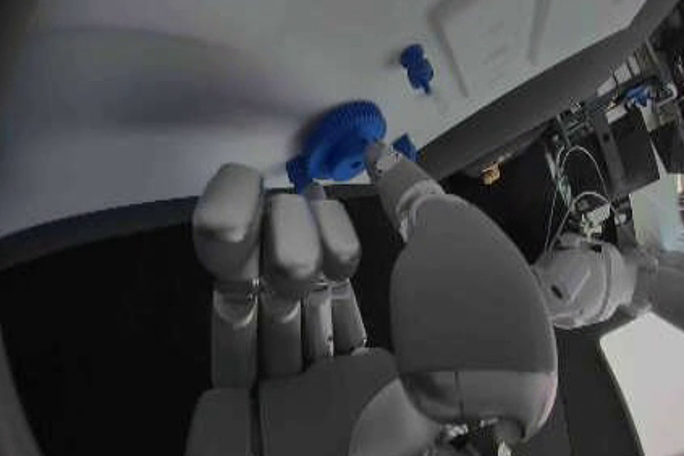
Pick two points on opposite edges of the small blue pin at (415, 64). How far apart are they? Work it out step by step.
Physical size ≈ 2.2 cm
Edge pixels: (407, 48), (430, 93)
Size in pixels = √((430 − 407)² + (93 − 48)²) = 51 px
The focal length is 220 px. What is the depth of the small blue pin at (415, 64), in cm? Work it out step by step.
Depth = focal length × physical size / size in pixels = 220 × 2.2 / 51 = 9.5 cm
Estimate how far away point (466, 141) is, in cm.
34.1
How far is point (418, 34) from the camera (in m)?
0.090
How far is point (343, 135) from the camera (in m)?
0.129
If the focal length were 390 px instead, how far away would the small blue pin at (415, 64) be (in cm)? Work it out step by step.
Depth = focal length × physical size / size in pixels = 390 × 2.2 / 51 = 16.8 cm
